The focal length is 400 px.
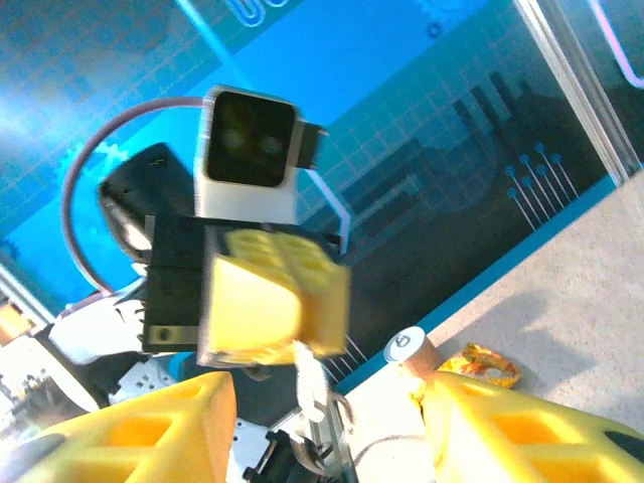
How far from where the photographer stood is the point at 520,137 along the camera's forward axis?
29.81 inches

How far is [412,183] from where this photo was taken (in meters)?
0.748

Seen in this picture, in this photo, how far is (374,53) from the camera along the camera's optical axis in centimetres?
70.0

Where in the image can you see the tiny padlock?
(308, 387)

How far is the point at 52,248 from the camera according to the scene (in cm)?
69.2

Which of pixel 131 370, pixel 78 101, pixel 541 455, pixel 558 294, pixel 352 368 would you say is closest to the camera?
pixel 541 455

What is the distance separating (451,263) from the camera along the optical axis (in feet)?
2.581

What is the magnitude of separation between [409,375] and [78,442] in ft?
1.950

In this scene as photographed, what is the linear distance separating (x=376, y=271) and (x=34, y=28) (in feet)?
2.326

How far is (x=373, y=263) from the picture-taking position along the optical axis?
0.767 meters

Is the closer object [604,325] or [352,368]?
[604,325]

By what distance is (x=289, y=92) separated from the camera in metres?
0.694

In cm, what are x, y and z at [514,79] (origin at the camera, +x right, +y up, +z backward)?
(36.1, 31.2, -73.6)

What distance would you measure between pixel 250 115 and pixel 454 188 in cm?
64.8

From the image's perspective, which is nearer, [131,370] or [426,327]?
[131,370]

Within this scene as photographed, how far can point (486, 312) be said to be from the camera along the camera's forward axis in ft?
2.183

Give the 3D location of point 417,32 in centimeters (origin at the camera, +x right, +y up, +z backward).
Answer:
(16.8, 38.3, -70.2)

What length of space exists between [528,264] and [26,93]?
90.5 centimetres
